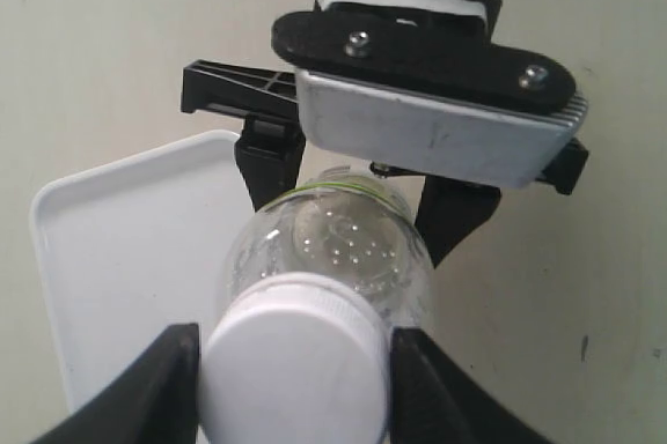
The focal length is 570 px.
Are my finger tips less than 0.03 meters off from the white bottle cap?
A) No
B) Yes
B) Yes
